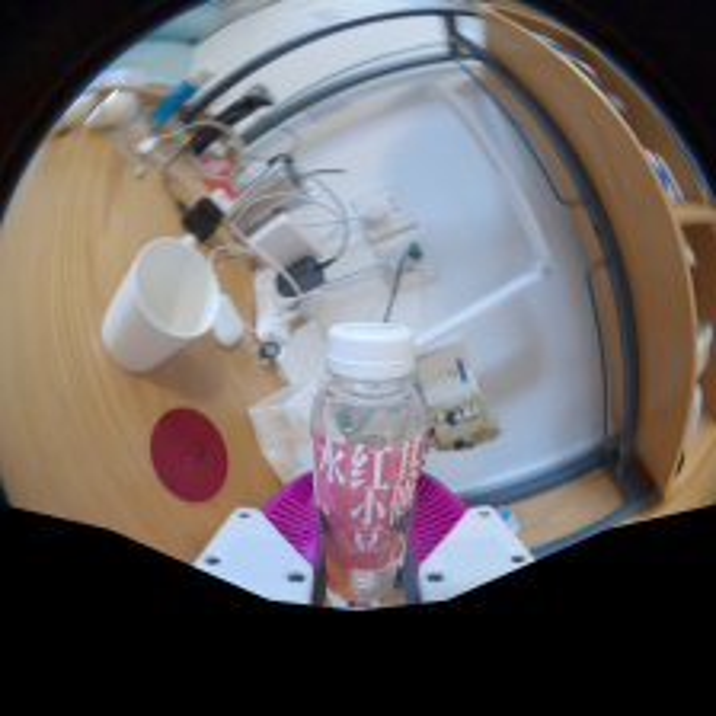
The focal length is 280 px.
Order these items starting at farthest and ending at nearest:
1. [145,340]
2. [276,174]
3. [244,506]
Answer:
[276,174] > [244,506] > [145,340]

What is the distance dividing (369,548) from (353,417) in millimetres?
72

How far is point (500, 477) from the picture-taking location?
464mm

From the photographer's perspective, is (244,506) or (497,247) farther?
(497,247)

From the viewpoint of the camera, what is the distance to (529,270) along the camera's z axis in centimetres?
36.8

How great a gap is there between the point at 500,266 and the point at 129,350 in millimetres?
466

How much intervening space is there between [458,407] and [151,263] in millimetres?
334

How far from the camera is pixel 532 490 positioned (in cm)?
40.2

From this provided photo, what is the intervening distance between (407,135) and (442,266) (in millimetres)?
243

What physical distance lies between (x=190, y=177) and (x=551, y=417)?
2.312 feet

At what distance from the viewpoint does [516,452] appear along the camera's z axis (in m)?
0.444

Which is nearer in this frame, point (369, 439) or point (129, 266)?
point (369, 439)

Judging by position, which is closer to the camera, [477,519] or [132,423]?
[477,519]

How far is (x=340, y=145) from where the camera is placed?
384 millimetres

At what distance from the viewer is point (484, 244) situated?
1.238ft

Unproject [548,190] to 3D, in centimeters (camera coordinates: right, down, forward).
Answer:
(31.6, -27.9, 31.7)

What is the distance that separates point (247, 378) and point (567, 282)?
1.632 feet

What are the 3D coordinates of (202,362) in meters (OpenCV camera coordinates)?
(-0.158, 0.006, 0.252)

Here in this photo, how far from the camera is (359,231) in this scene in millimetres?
419

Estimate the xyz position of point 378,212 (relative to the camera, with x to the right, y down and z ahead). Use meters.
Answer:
(0.030, -0.222, 0.390)

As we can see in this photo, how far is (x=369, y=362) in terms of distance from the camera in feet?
0.312

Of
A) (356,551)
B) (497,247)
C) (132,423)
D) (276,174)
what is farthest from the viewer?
(497,247)

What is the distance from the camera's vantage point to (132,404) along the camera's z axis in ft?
0.539
